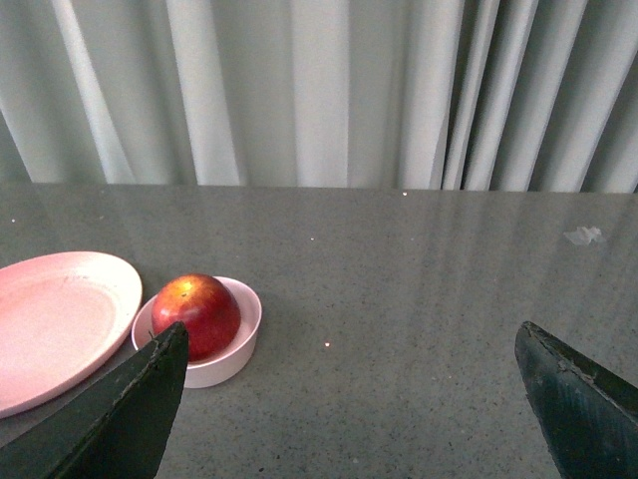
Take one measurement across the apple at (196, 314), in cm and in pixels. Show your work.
True size: about 7.9 cm
Endpoints: (162, 287), (230, 341)
Apparent size = sqrt((230 - 162)^2 + (341 - 287)^2) = 87 px
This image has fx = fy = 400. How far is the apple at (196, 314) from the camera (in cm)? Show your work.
Distance from the camera = focal length * true size / apparent size = 400 * 7.9 / 87 = 36.3 cm
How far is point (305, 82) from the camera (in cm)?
63.0
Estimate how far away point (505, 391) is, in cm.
36.3
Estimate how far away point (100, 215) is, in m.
0.648
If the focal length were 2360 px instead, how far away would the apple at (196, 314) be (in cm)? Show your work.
Distance from the camera = focal length * true size / apparent size = 2360 * 7.9 / 87 = 214.3 cm
